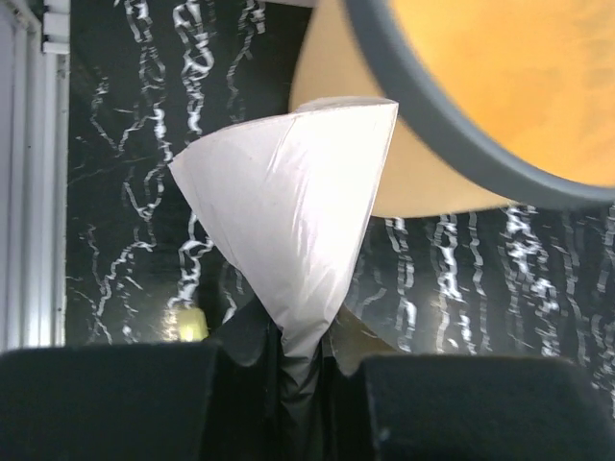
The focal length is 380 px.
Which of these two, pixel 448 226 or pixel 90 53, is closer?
pixel 90 53

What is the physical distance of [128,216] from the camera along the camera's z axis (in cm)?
35.5

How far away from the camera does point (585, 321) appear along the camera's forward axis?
0.472 metres

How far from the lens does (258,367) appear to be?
0.240 ft

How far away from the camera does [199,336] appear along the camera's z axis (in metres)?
0.270

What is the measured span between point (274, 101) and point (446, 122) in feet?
0.894

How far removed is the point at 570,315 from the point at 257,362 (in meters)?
0.527

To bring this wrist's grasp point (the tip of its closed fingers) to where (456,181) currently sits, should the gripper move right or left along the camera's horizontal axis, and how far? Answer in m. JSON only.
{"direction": "right", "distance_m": 0.080}

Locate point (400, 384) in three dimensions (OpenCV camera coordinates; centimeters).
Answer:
(1.0, 1.6, 3.9)

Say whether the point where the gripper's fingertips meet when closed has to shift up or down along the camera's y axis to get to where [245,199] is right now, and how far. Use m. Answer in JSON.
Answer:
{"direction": "up", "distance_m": 0.027}

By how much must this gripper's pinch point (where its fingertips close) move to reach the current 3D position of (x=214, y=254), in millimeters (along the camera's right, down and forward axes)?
(-91, 2, 222)

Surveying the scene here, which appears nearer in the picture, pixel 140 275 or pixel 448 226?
pixel 140 275

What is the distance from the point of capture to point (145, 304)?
1.163ft

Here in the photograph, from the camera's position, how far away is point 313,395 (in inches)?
3.51

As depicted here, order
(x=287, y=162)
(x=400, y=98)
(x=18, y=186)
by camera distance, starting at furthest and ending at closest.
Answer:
(x=18, y=186)
(x=400, y=98)
(x=287, y=162)

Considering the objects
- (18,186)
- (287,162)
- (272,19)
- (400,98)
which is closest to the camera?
(287,162)

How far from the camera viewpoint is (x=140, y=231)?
357 millimetres

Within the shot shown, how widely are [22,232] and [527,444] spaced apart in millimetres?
427

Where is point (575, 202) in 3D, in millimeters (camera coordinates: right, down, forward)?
(122, -15, 170)

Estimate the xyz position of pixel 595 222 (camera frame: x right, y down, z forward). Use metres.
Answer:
(0.374, -0.015, 0.484)

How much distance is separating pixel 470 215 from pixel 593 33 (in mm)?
229

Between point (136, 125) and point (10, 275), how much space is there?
180 millimetres

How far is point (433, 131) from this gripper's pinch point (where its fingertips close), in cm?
8.7

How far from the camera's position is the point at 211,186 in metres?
0.094

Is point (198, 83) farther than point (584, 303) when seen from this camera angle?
No

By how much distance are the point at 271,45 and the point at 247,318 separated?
37.6cm

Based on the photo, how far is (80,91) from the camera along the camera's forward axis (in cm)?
35.2
